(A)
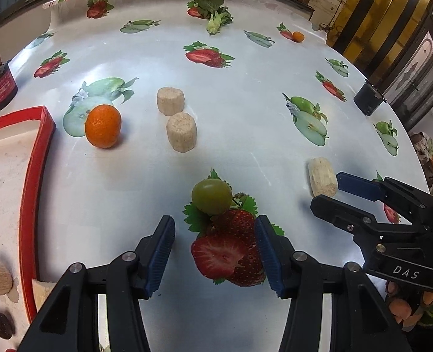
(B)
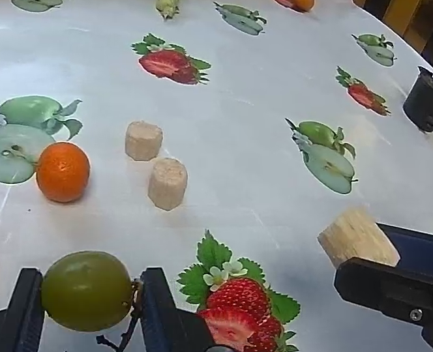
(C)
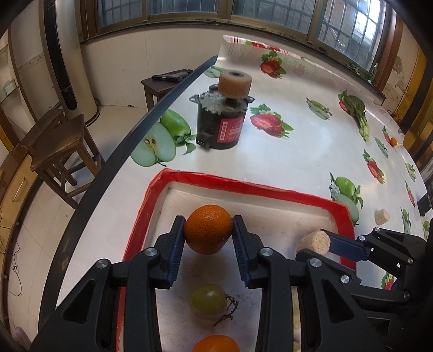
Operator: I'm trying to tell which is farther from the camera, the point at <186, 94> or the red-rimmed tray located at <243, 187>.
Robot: the point at <186, 94>
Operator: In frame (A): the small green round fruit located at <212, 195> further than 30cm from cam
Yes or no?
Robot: no
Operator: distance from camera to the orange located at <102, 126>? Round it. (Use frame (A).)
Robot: 12cm
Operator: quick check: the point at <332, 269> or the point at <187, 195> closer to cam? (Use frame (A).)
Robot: the point at <332, 269>
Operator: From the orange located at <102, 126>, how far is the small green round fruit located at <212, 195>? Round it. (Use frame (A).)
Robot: 10cm
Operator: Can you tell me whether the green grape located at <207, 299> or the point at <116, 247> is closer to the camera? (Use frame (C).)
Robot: the green grape located at <207, 299>
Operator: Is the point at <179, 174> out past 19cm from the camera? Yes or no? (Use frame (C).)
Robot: no
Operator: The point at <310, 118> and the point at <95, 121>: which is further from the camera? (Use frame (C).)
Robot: the point at <95, 121>
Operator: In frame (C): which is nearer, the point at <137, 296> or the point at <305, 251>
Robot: the point at <137, 296>
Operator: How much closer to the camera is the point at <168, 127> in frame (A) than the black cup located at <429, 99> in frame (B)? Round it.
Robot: 34cm
